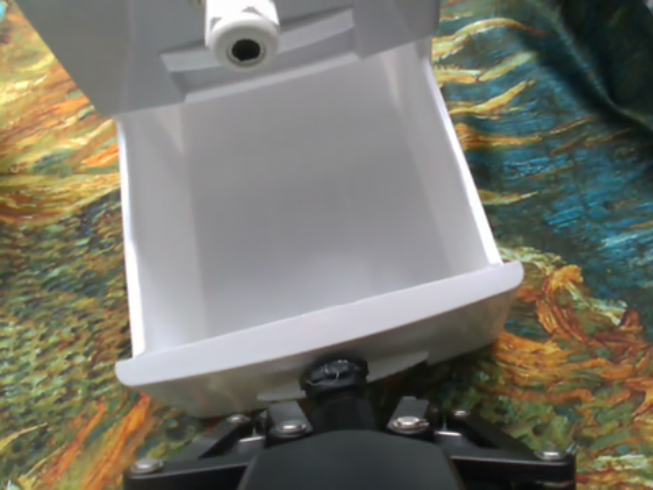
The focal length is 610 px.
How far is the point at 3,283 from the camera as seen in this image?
15.11 inches

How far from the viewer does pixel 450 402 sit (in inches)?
12.37

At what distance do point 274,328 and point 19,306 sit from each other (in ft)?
0.660

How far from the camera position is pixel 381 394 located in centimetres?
32.2

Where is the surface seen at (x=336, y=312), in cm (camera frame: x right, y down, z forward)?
(0.4, 2.7, 25.0)

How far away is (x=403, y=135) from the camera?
384mm

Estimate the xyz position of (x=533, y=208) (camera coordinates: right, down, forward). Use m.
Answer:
(0.123, -0.021, 0.357)

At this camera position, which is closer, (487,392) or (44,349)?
(487,392)

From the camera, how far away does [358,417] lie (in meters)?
0.246

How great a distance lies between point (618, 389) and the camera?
1.001ft

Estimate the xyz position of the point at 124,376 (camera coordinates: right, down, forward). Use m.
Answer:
(-0.080, 0.052, 0.252)

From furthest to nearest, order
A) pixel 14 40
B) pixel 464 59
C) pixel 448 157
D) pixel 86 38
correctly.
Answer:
pixel 14 40 → pixel 464 59 → pixel 448 157 → pixel 86 38

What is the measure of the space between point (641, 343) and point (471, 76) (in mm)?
201

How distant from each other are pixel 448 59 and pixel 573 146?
106 mm

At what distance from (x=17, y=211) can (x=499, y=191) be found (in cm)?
30.5

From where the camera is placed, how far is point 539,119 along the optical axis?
0.384 meters

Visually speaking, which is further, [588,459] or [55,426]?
[55,426]

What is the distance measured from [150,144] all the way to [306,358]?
0.154 metres

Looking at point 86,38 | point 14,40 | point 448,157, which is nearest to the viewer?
point 86,38

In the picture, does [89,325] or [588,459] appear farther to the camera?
[89,325]

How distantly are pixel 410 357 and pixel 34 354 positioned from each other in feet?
0.704

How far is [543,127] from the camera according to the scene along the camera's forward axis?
381 mm

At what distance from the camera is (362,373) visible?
0.253m
